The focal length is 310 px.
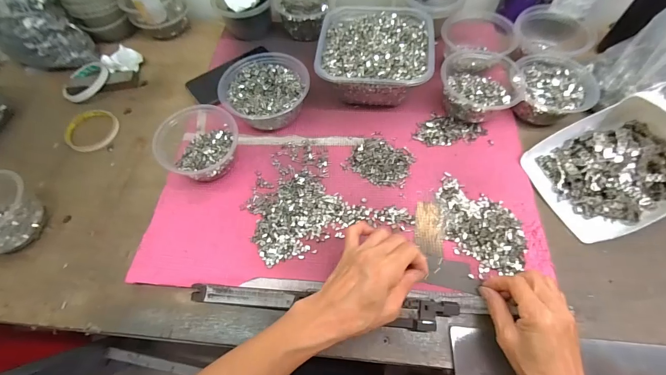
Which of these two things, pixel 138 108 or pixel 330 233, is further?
pixel 138 108

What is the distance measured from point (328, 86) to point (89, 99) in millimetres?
429

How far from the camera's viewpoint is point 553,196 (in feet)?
1.38

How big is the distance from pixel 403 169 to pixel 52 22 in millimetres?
668

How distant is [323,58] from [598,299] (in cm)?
47.8

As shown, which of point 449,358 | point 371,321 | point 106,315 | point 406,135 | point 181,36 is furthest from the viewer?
point 181,36

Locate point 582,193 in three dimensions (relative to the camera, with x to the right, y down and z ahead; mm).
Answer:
(332, 8, 410)

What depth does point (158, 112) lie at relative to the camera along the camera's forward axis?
0.54m

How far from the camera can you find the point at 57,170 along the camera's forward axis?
1.679 feet

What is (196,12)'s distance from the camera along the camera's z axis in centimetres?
63.5

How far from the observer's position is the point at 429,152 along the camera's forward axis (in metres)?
0.46

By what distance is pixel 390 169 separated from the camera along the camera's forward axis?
1.436ft

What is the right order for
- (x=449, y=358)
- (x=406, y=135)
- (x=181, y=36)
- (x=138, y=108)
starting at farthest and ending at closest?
(x=181, y=36)
(x=138, y=108)
(x=406, y=135)
(x=449, y=358)

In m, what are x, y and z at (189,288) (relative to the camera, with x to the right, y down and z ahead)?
(-0.179, 0.126, 0.385)

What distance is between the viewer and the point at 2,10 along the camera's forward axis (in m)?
0.51

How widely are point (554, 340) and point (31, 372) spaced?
947mm

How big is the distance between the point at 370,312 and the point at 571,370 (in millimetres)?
184

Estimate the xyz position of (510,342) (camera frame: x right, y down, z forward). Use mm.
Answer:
(175, 153, 304)

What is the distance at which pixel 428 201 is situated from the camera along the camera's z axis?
42.2cm

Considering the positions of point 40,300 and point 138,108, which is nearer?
point 40,300

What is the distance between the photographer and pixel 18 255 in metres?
0.42

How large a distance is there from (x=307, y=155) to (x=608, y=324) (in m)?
0.42

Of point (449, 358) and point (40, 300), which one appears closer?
point (449, 358)
